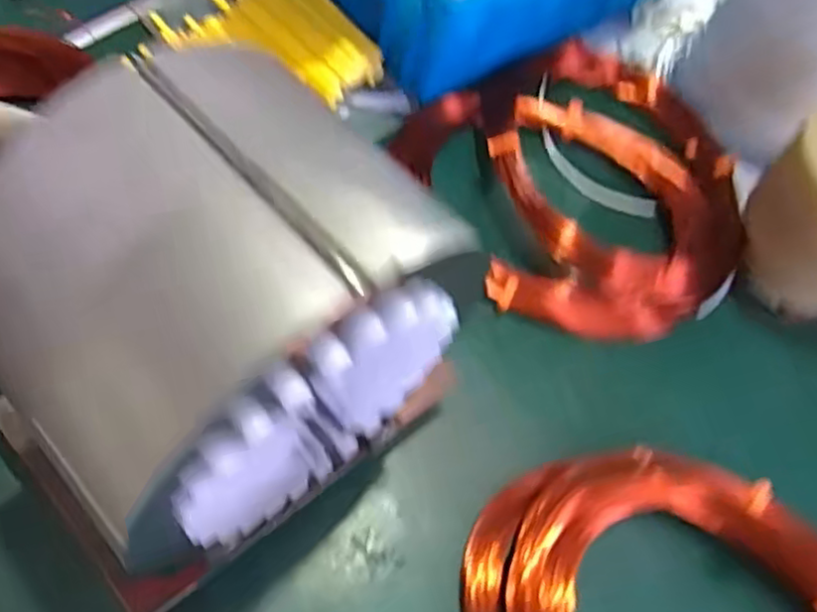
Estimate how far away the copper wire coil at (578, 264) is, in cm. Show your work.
Opposite edges: (496, 75), (672, 330)
Actual size ≈ 20.1 cm
Apparent size = √((672 − 496)² + (330 − 75)²) = 310 px
Focal length ≈ 670 px
Depth = focal length × actual size / apparent size = 670 × 20.1 / 310 = 43.4 cm
